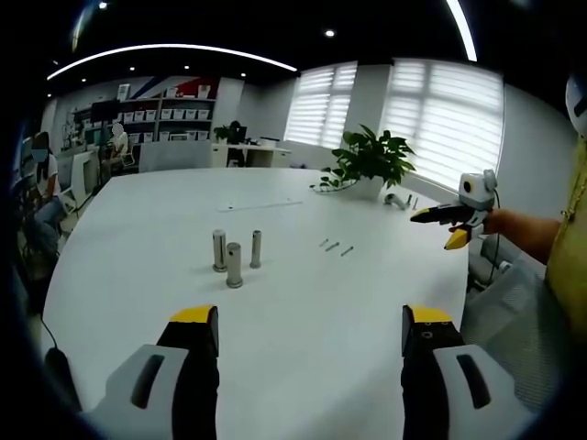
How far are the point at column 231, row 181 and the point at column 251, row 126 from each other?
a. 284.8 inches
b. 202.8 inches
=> b. 202.8 inches
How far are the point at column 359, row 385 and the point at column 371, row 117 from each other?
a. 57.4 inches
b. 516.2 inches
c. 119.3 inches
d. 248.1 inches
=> c. 119.3 inches
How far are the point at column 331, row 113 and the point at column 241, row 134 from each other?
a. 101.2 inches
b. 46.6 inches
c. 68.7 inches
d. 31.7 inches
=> c. 68.7 inches
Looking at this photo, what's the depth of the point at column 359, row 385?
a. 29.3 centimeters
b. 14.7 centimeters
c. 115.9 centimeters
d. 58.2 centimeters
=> b. 14.7 centimeters
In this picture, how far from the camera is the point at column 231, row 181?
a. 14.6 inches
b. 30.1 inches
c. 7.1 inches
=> b. 30.1 inches
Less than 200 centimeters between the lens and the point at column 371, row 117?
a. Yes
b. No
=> b. No
